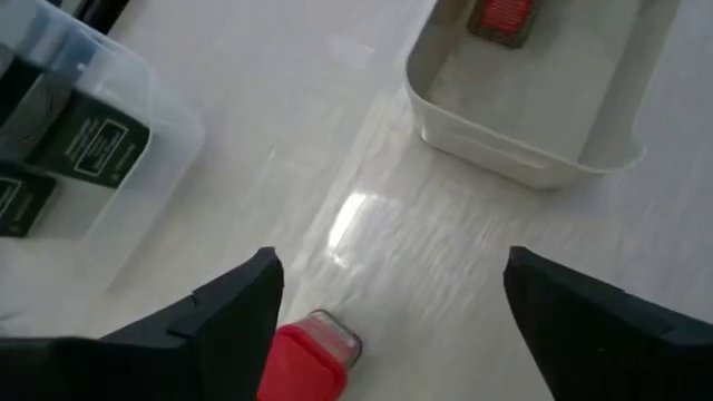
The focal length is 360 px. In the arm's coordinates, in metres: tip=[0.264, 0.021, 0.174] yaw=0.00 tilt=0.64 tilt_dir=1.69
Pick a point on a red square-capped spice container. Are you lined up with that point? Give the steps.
Red square-capped spice container: pixel (303, 359)
Going straight down, the gripper lands at: (392, 292)
Error right in the picture ~ -0.045 m
Error up in the picture ~ -0.036 m
Picture right, in the arm's axes = (cos(yaw), sin(yaw)) = (cos(0.00), sin(0.00)) = (1.000, 0.000)
Picture up, in the arm's axes = (-sin(yaw), cos(yaw)) = (0.000, 1.000)
Move = error right * picture right + error up * picture up = -0.045 * (1.000, 0.000) + (-0.036) * (0.000, 1.000) = (-0.045, -0.036) m
Target = tip + move = (0.264, 0.021) + (-0.045, -0.036) = (0.219, -0.015) m
Distance to move = sqrt((-0.045)**2 + (-0.036)**2) = 0.058 m
Lined up (within 0.02 m)? 0.058 >= 0.02, so no
